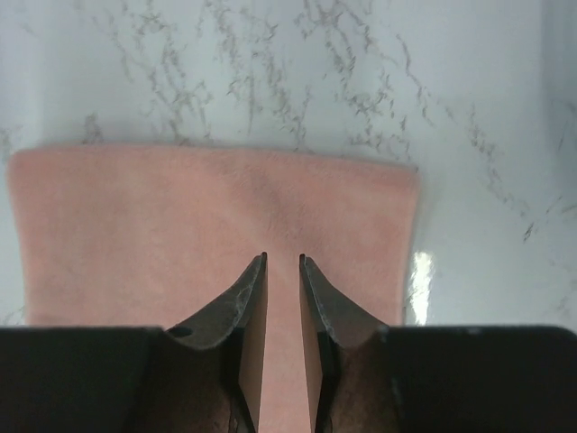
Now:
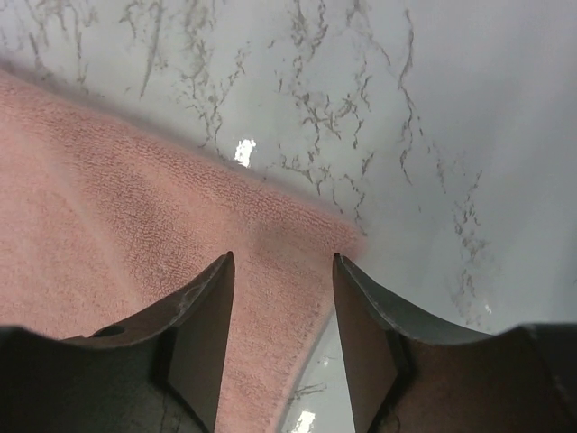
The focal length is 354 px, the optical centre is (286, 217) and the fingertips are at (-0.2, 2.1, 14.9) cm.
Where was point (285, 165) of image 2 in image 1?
[353, 142]
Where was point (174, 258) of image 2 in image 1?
[298, 222]
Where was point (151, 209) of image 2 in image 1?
[277, 194]
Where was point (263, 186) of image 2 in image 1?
[343, 161]
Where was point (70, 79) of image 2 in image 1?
[200, 137]
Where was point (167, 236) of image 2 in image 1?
[290, 209]
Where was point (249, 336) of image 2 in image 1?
[362, 262]
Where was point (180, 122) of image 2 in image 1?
[278, 139]
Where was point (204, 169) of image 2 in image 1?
[302, 161]
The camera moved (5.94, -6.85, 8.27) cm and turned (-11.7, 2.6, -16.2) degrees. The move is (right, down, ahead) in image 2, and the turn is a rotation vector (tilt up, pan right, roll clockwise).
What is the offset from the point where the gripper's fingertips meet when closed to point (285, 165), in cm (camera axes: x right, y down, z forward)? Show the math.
Match in image 1: (353, 142)
Lens distortion: small
Without the rotation = (353, 142) rotated by (11.7, -2.6, 16.2) degrees = (370, 85)
Parallax in x = 370 - 285 = 85 px
Pixels from centre = 370 - 286 = 84 px
Depth = (focal length * move right - pixels from centre * move ahead) / parallax = (354 * 5.94 - 84 * 8.27) / 85 = (2102.76 - 694.68) / 85 = 1408.08 / 85 = 16.6 cm
Right of the camera = (x - centre x) * depth / focal length = (285 - 286) * 16.6 / 354 = 0.0 cm
Down from the camera = (y - centre y) * depth / focal length = (165 - 217) * 16.6 / 354 = -2.4 cm
Offset = (right, down, depth) - fingertips = (0.0, -2.4, 16.6) - (-0.2, 2.1, 14.9) = (0.2, -4.5, 1.7) cm
If I closed now, would that point be between the fingertips? no
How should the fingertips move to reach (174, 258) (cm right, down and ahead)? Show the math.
Match in image 1: (298, 222)
Lens distortion: small
Without the rotation = (298, 222) rotated by (11.7, -2.6, 16.2) degrees = (291, 151)
Parallax in x = 291 - 174 = 117 px
Pixels from centre = 291 - 286 = 5 px
Depth = (focal length * move right - pixels from centre * move ahead) / parallax = (354 * 5.94 - 5 * 8.27) / 117 = (2102.76 - 41.35) / 117 = 2061.41 / 117 = 17.6 cm
Right of the camera = (x - centre x) * depth / focal length = (174 - 286) * 17.6 / 354 = -5.6 cm
Down from the camera = (y - centre y) * depth / focal length = (258 - 217) * 17.6 / 354 = 2.0 cm
Offset = (right, down, depth) - fingertips = (-5.6, 2.0, 17.6) - (-0.2, 2.1, 14.9) = (-5.4, -0.1, 2.7) cm
If I closed now, would that point be between the fingertips? no
